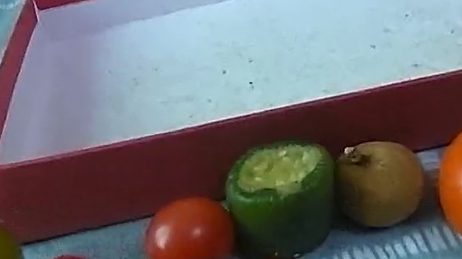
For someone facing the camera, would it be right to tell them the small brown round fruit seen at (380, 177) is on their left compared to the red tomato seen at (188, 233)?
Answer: yes
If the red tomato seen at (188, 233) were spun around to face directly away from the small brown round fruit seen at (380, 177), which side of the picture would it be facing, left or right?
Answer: left
